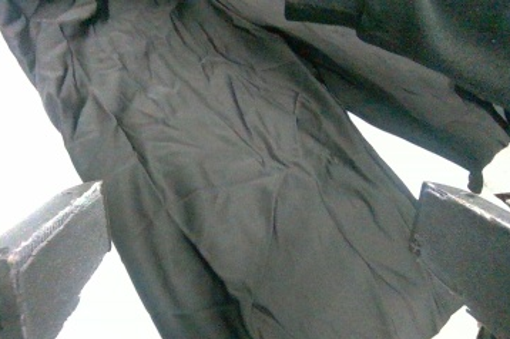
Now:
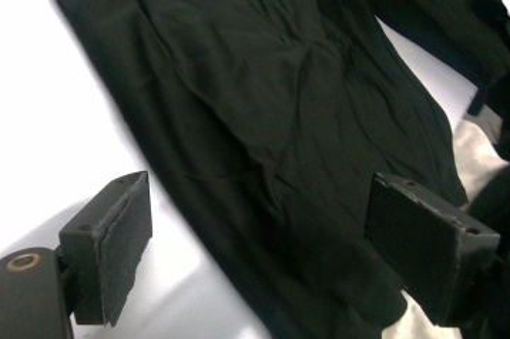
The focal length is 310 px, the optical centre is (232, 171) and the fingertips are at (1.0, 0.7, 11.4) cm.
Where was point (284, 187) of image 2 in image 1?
[259, 314]
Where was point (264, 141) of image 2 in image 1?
[242, 275]
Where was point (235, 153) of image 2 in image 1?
[216, 287]
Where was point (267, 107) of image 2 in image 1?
[247, 238]
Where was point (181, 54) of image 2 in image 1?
[172, 194]
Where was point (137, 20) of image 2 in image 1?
[135, 171]
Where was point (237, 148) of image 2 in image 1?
[218, 283]
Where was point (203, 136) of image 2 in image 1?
[188, 271]
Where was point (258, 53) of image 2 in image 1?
[239, 182]
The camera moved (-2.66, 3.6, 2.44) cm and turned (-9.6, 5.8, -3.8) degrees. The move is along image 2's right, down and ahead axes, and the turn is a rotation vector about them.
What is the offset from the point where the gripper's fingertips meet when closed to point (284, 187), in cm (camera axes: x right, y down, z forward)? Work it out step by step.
Same point in image 1: (259, 314)
Lens distortion: small
Without the rotation = (259, 314) rotated by (9.6, -5.8, 3.8) degrees = (220, 255)
Disparity in y = 255 − 187 = 68 px
Pixels from centre = 255 − 171 = 84 px
Depth = (focal length × move down − pixels from centre × move ahead) / disparity = (310 × 3.6 − 84 × 2.44) / 68 = (1116 − 204.96) / 68 = 911.04 / 68 = 13.4 cm
Right of the camera = (x − centre x) × depth / focal length = (284 − 232) × 13.4 / 310 = 2.2 cm
Down from the camera = (y − centre y) × depth / focal length = (187 − 171) × 13.4 / 310 = 0.7 cm
From the fingertips = (right, down, depth) − fingertips = (2.2, 0.7, 13.4) − (1.0, 0.7, 11.4) = (1.2, 0.0, 2.0) cm
Between the fingers? no
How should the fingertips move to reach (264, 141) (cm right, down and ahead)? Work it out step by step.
Same point in image 1: (242, 275)
Lens distortion: small
Without the rotation = (242, 275) rotated by (9.6, -5.8, 3.8) degrees = (206, 219)
Disparity in y = 219 − 141 = 78 px
Pixels from centre = 219 − 171 = 48 px
Depth = (focal length × move down − pixels from centre × move ahead) / disparity = (310 × 3.6 − 48 × 2.44) / 78 = (1116 − 117.12) / 78 = 998.88 / 78 = 12.8 cm
Right of the camera = (x − centre x) × depth / focal length = (264 − 232) × 12.8 / 310 = 1.3 cm
Down from the camera = (y − centre y) × depth / focal length = (141 − 171) × 12.8 / 310 = -1.2 cm
From the fingertips = (right, down, depth) − fingertips = (1.3, -1.2, 12.8) − (1.0, 0.7, 11.4) = (0.3, -1.9, 1.4) cm
Between the fingers? no
